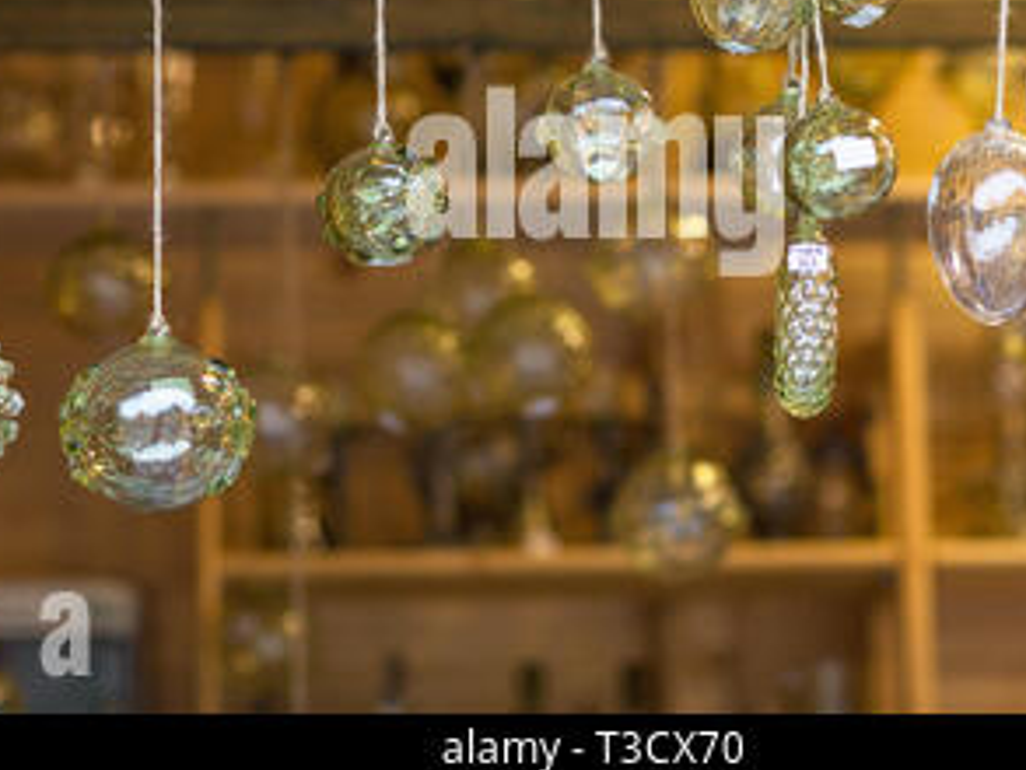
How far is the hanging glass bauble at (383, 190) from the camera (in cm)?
155.0
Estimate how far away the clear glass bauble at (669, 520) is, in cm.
285.9
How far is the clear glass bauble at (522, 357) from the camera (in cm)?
249.6
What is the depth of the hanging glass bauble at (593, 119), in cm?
156.0
